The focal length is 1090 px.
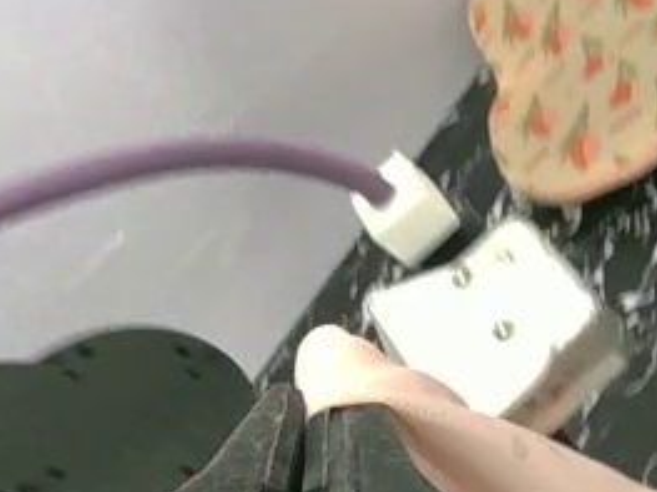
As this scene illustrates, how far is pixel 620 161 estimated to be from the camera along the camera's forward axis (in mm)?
673

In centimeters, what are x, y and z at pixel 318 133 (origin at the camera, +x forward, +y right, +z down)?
(86.3, -0.7, -8.8)

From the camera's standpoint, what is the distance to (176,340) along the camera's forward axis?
24.8 centimetres

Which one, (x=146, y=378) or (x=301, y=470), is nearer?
(x=301, y=470)

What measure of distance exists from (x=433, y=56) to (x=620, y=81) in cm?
23.4

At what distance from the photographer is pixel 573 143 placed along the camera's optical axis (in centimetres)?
70.3

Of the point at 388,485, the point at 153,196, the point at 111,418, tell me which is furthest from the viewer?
the point at 153,196

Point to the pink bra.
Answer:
(495, 473)

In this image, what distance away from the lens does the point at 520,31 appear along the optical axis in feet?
2.664

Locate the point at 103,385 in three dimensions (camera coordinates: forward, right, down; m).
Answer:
(0.235, -0.048, 0.030)

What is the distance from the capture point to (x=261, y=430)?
4.67 inches

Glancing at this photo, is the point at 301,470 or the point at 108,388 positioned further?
the point at 108,388

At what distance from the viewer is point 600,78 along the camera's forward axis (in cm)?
71.8

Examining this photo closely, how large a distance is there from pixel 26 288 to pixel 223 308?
0.159 meters

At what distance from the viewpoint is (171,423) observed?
0.230 m

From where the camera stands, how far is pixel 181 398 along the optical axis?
0.236m

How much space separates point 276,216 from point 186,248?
0.080 metres

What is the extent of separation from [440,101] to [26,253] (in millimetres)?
371
